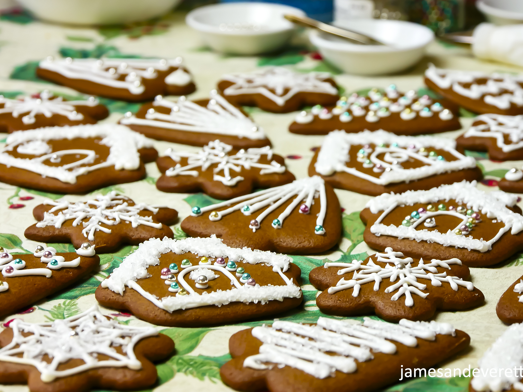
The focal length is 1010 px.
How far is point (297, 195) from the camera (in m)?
0.57
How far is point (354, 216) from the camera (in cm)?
56.8
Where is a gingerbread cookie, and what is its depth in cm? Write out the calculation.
Position in the image: (201, 284)
Edge pixels: (97, 287), (298, 284)
Apparent span = sqrt((298 - 97)^2 + (287 - 284)^2) = 201 px
Actual span ≈ 9.8 cm
Depth = focal length * actual span / apparent span = 1010 * 9.8 / 201 = 49.2 cm
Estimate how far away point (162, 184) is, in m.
0.59
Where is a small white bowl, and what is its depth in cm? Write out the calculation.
Position in the image: (375, 55)
Edge pixels: (319, 49), (433, 38)
Apparent span = sqrt((433 - 319)^2 + (49 - 38)^2) = 115 px
Actual span ≈ 8.2 cm
Depth = focal length * actual span / apparent span = 1010 * 8.2 / 115 = 72.0 cm
